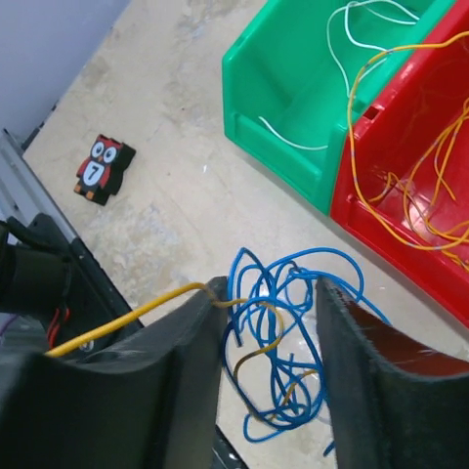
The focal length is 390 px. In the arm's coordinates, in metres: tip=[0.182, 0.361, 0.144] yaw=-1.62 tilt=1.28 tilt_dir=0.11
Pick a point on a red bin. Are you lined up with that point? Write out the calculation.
Red bin: pixel (405, 259)
Going straight down, the gripper lands at: (361, 328)
Error right in the image ≈ 0.039 m
Error up in the image ≈ 0.031 m
Image right, in the arm's axes = (cos(yaw), sin(yaw)) = (cos(-1.62), sin(-1.62)) = (-0.049, -0.999)
Image up, in the arm's axes = (-sin(yaw), cos(yaw)) = (0.999, -0.049)
Move = error right × image right + error up × image up = 0.039 × (-0.049, -0.999) + 0.031 × (0.999, -0.049) = (0.029, -0.040) m
Target = tip + move = (0.182, 0.361) + (0.029, -0.040) = (0.211, 0.321) m
Length of the move = √(0.029² + (-0.040)²) = 0.049 m
Lined up (within 0.02 m)? 0.049 ≥ 0.02, so no
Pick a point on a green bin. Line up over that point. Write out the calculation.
Green bin: pixel (277, 89)
Going straight down, the gripper lands at: (361, 328)
Error right in the image ≈ -0.042 m
Error up in the image ≈ 0.186 m
Image right, in the arm's axes = (cos(yaw), sin(yaw)) = (cos(-1.62), sin(-1.62)) = (-0.049, -0.999)
Image up, in the arm's axes = (-sin(yaw), cos(yaw)) = (0.999, -0.049)
Move = error right × image right + error up × image up = -0.042 × (-0.049, -0.999) + 0.186 × (0.999, -0.049) = (0.188, 0.033) m
Target = tip + move = (0.182, 0.361) + (0.188, 0.033) = (0.370, 0.394) m
Length of the move = √(0.188² + 0.033²) = 0.191 m
Already lined up (within 0.02 m)? 0.191 ≥ 0.02, so no
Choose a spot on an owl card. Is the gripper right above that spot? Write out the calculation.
Owl card: pixel (100, 168)
Going straight down, the gripper lands at: (361, 328)
Error right in the image ≈ -0.253 m
Error up in the image ≈ 0.175 m
Image right, in the arm's axes = (cos(yaw), sin(yaw)) = (cos(-1.62), sin(-1.62)) = (-0.049, -0.999)
Image up, in the arm's axes = (-sin(yaw), cos(yaw)) = (0.999, -0.049)
Move = error right × image right + error up × image up = -0.253 × (-0.049, -0.999) + 0.175 × (0.999, -0.049) = (0.187, 0.244) m
Target = tip + move = (0.182, 0.361) + (0.187, 0.244) = (0.369, 0.605) m
Length of the move = √(0.187² + 0.244²) = 0.307 m
Lined up (within 0.02 m)? 0.307 ≥ 0.02, so no
